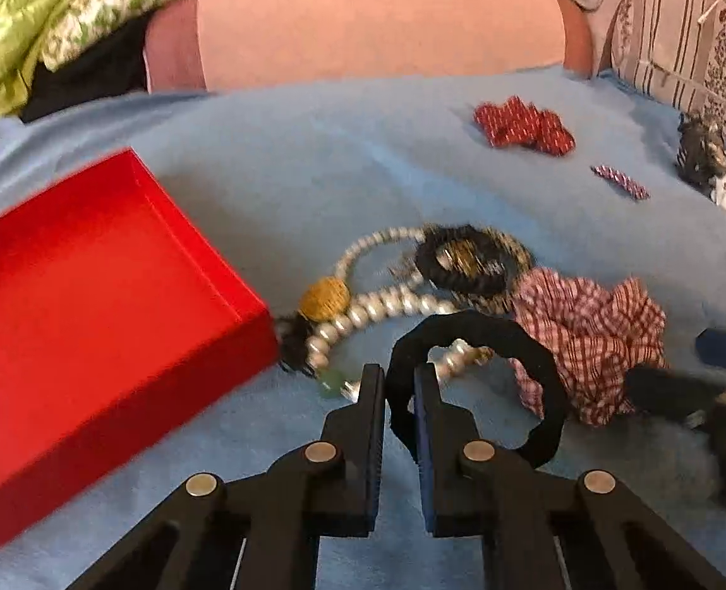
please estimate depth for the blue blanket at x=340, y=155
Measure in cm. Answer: 30.9 centimeters from the camera.
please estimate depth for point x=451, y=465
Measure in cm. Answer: 7.4 centimeters from the camera.
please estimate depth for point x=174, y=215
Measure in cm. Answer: 20.9 centimeters from the camera.
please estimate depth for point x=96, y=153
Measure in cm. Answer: 33.9 centimeters from the camera.
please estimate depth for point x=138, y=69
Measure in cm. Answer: 47.7 centimeters from the camera.
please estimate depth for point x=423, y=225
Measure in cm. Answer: 24.3 centimeters from the camera.
